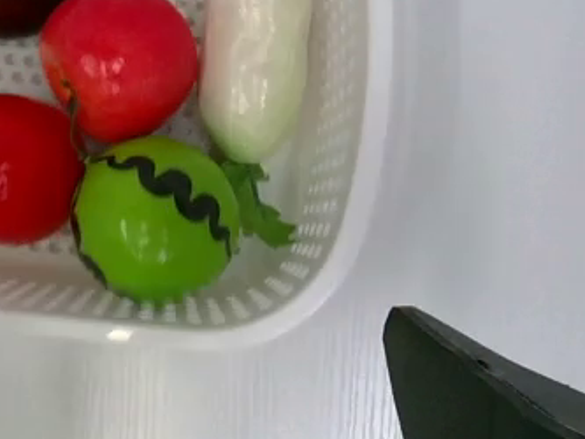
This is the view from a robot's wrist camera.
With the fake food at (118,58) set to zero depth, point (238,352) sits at 0.07 m.
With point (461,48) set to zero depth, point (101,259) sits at -0.11 m.
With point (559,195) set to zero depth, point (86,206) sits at -0.10 m.
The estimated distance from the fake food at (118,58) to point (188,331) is 0.13 m.
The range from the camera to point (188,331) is 0.30 m.
